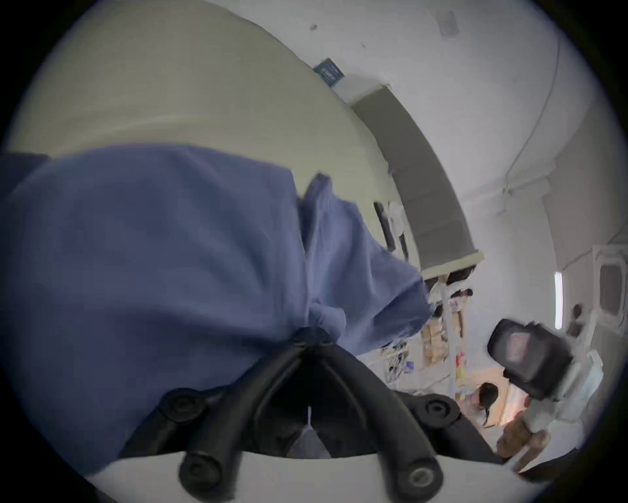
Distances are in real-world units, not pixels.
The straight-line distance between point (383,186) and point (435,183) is 33.5 centimetres.
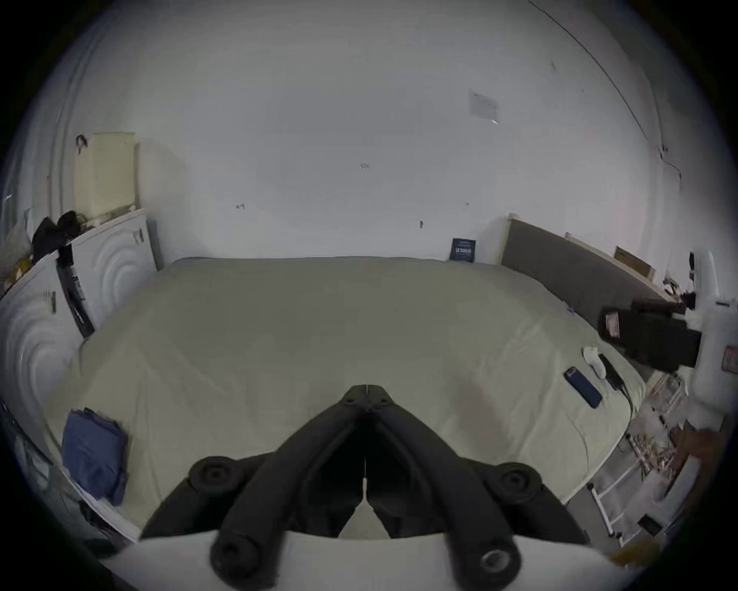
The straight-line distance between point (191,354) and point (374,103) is 125.2 centimetres.
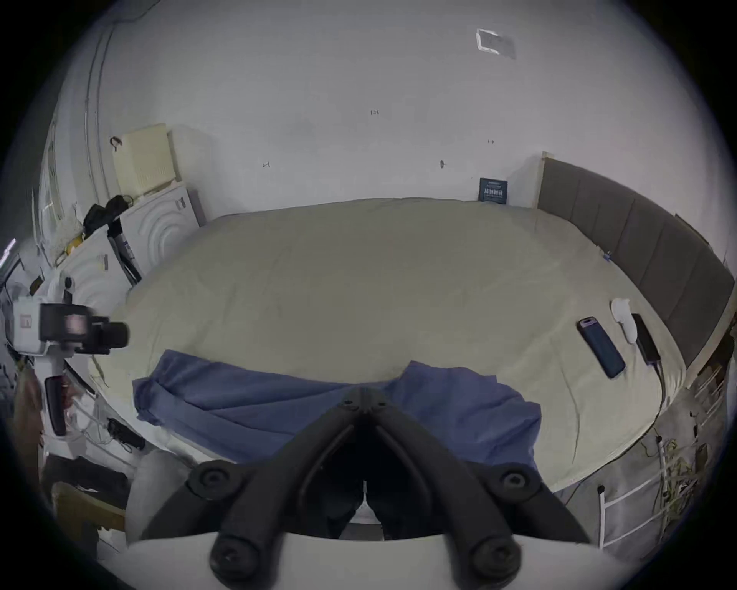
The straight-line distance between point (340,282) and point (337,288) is 2.3 centimetres.
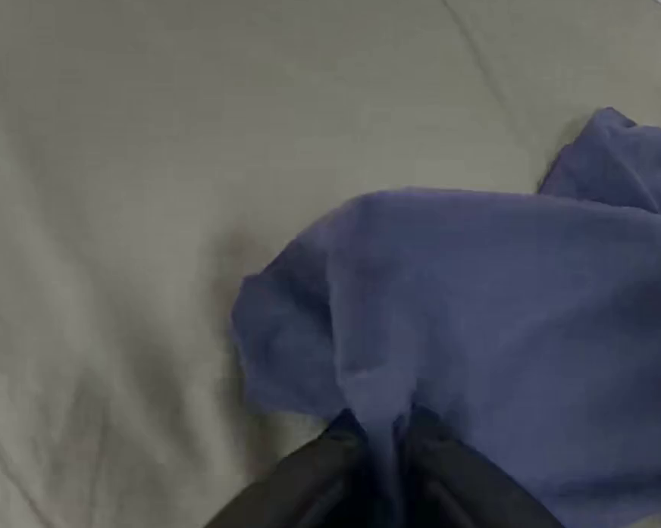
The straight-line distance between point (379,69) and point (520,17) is 20.2 centimetres.
